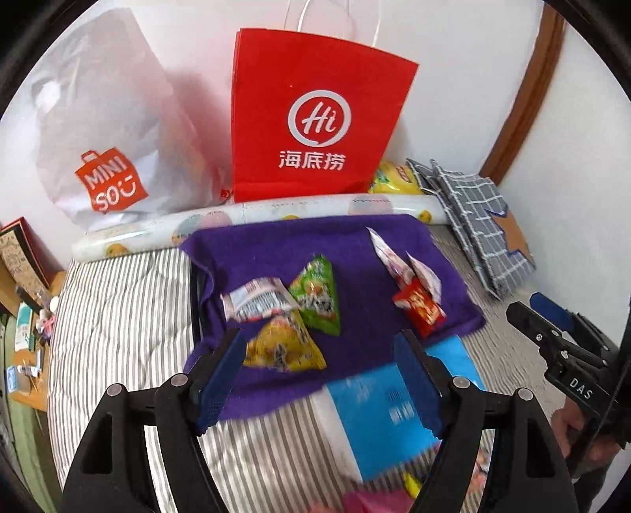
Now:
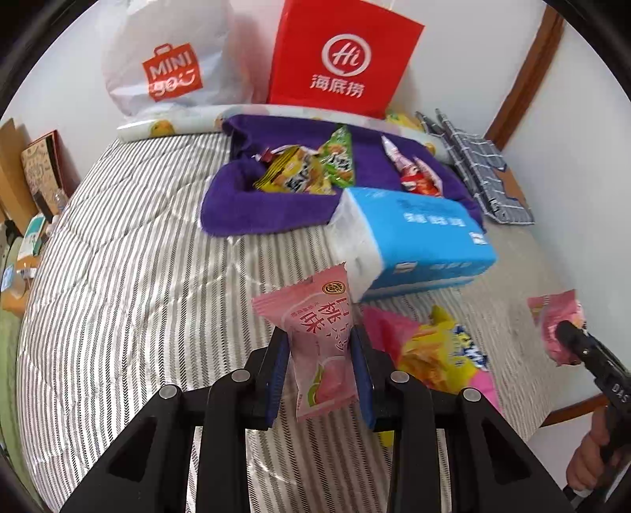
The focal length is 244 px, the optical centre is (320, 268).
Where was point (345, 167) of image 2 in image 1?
[327, 309]
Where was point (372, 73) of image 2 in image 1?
[354, 137]
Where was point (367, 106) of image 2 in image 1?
[351, 178]
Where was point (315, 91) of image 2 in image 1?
[286, 170]
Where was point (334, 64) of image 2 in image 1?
[305, 133]
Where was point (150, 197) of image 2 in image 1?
[127, 363]
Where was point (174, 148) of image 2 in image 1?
[135, 277]
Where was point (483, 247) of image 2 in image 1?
hidden
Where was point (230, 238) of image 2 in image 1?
[217, 423]
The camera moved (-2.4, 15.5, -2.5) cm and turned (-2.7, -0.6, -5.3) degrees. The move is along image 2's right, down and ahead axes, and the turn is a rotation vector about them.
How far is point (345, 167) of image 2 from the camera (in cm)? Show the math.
Match in image 1: (327, 309)
Lens distortion: too large to triangulate
Estimated depth ~ 27.7 cm
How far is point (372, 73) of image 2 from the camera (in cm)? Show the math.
Match in image 1: (354, 137)
Lens distortion: too large to triangulate
Estimated depth ~ 32.6 cm
